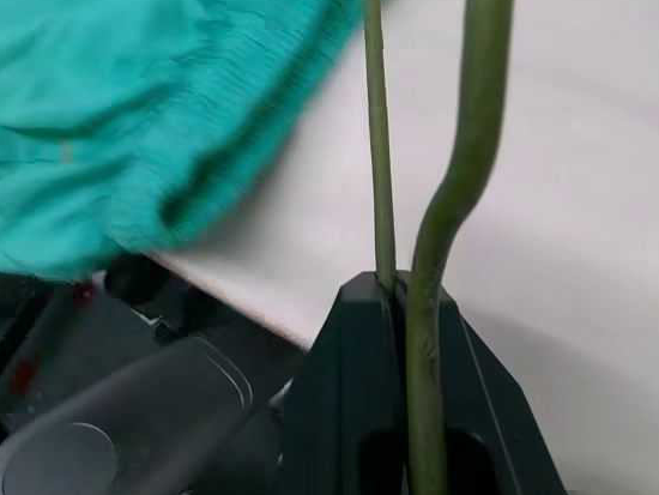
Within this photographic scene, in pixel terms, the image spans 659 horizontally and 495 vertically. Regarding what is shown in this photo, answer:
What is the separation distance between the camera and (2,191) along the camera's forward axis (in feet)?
0.48

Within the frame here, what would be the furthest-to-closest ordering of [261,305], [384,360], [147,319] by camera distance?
[147,319] → [261,305] → [384,360]

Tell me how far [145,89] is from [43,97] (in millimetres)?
35

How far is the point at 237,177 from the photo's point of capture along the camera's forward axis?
0.463ft

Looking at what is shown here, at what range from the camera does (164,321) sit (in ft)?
2.56

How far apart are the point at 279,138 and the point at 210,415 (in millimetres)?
267

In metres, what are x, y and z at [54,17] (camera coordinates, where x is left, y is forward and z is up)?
(0.094, 0.161, 0.078)

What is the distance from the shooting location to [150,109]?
14.7 cm

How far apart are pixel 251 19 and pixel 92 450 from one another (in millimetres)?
256

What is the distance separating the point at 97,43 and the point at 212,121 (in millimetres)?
53

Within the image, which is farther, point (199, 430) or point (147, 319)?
point (147, 319)

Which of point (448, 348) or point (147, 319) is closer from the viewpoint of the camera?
point (448, 348)

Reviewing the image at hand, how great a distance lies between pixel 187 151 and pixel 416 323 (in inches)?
3.77

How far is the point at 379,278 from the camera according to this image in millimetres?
90

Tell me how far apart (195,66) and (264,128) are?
0.094ft

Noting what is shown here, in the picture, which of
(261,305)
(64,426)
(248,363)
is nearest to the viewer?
(261,305)

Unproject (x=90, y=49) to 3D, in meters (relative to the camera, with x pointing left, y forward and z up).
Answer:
(0.078, 0.154, 0.065)

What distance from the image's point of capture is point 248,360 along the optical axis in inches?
15.91

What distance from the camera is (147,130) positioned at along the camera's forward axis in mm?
143

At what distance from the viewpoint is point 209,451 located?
13.46 inches

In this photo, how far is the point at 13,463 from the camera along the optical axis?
256mm

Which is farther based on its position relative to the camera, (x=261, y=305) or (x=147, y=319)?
(x=147, y=319)

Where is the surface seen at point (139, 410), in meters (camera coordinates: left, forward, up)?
(0.125, 0.314, -0.107)
